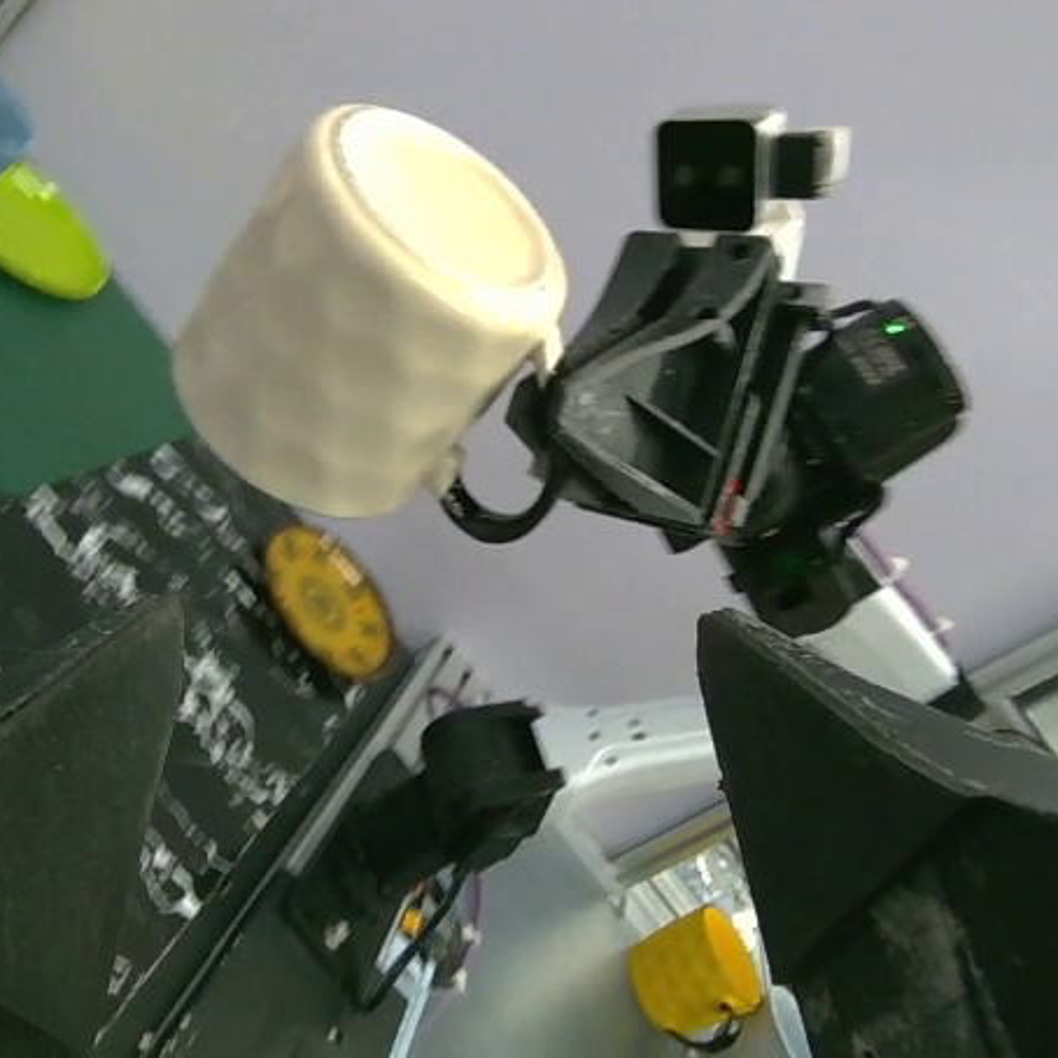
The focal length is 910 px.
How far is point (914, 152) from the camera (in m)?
0.708
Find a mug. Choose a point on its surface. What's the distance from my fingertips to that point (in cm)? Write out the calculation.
Where the fingertips would meet: pixel (443, 625), depth ≈ 14.9 cm
Mug: pixel (392, 283), depth ≈ 21.3 cm
Ahead = object depth - fingertip depth = 21.3 - 14.9 = 6.4 cm
Right of the fingertips ≈ -1.3 cm
Down from the fingertips ≈ -7.2 cm
Distance = √(ahead² + right² + down²) = √(6.4² + (-1.3)² + (-7.2)²) = 9.7 cm
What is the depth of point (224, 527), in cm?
72.1
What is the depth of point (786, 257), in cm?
33.9
